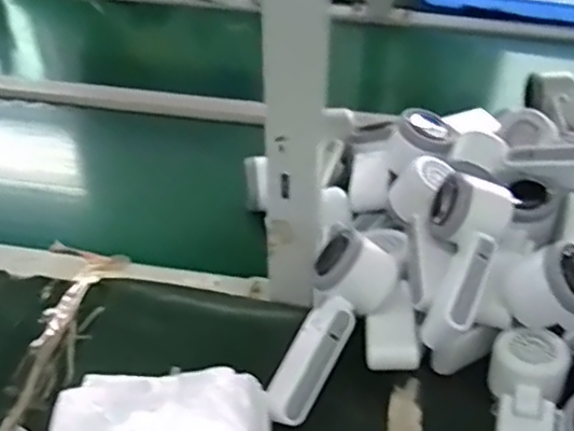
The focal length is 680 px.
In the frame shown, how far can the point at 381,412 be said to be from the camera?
1.773 ft

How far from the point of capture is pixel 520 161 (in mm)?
642

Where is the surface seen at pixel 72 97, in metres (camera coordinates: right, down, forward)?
(-0.293, -0.157, 0.964)

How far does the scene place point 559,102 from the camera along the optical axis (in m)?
0.855

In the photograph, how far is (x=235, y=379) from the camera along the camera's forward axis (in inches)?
20.37

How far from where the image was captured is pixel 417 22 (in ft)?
3.899

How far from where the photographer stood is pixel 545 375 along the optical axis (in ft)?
1.683

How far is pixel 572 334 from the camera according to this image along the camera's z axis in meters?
0.530

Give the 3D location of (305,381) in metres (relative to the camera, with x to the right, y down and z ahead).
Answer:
(0.014, 0.130, 0.516)

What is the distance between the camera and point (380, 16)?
1.171 m

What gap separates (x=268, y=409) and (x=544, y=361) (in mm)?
219

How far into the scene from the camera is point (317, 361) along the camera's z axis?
52.3 cm

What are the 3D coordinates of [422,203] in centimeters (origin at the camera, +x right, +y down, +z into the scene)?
(12.6, -0.9, 63.6)
